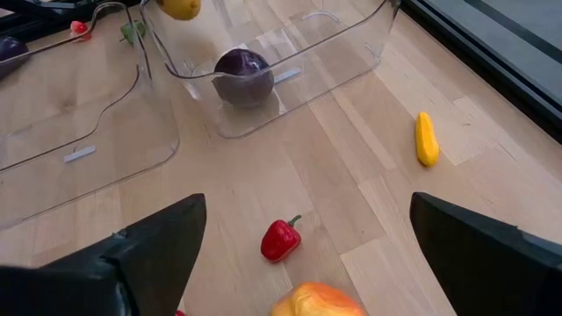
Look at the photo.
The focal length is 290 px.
Comparing the small red pepper @ 282,238 with the orange pepper @ 314,299, the object farther away from the gripper's fingertips is the small red pepper.
Shifting the round dark-purple toy vegetable @ 244,91 onto where the small red pepper @ 282,238 is means going, along the camera's axes, 2 in right, 5 in down and 2 in back.
